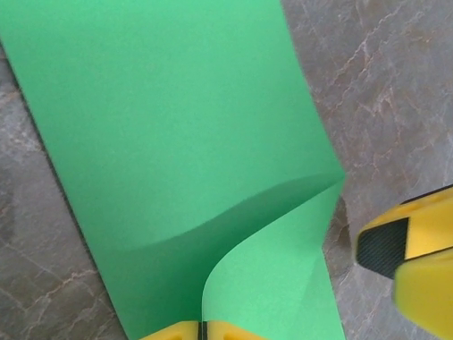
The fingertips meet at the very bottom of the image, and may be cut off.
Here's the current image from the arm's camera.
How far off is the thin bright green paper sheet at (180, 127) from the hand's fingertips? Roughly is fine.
My estimate: 0.06 m.

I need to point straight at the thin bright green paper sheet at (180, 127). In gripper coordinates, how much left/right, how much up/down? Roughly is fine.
Shift 0.01 m left and 0.05 m up.

